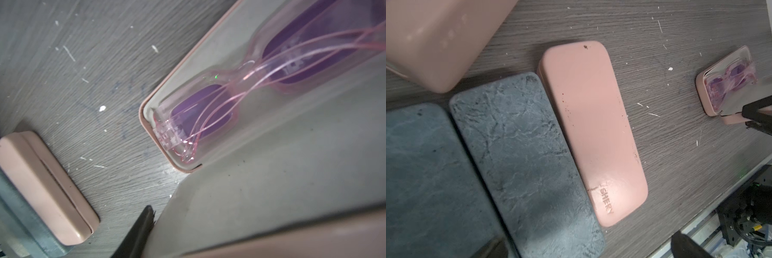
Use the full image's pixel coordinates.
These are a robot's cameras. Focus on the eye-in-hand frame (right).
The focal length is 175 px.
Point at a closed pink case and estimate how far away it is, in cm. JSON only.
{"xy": [592, 131], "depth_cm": 15.7}
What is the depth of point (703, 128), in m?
0.285
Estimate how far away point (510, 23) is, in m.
0.161
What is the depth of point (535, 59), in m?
0.169
